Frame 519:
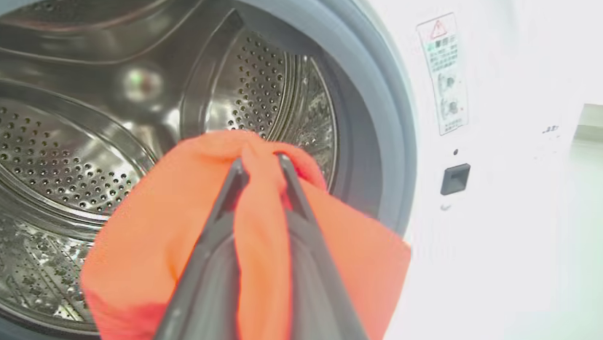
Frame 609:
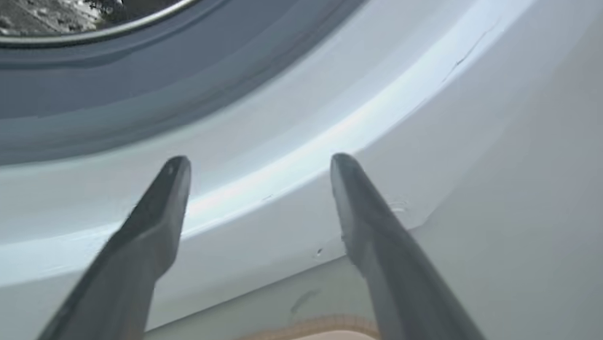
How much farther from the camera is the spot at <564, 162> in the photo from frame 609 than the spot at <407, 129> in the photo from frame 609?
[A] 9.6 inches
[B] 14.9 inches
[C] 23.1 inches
B
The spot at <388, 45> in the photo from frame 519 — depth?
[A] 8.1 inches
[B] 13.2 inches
A
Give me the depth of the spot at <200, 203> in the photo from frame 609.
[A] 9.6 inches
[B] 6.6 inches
A
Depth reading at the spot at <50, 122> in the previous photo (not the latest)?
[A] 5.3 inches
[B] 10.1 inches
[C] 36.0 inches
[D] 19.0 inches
D
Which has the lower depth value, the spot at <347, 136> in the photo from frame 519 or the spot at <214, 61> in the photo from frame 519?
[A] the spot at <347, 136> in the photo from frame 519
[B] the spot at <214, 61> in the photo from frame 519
A
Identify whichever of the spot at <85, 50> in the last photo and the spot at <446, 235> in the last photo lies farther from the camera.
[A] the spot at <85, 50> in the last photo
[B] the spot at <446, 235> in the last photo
B
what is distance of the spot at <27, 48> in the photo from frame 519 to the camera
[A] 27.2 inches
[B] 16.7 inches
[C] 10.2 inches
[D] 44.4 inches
B
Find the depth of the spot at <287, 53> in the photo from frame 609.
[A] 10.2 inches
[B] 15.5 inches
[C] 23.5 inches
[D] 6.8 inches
D
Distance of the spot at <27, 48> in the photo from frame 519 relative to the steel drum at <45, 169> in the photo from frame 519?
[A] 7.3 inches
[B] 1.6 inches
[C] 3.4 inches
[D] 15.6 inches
A
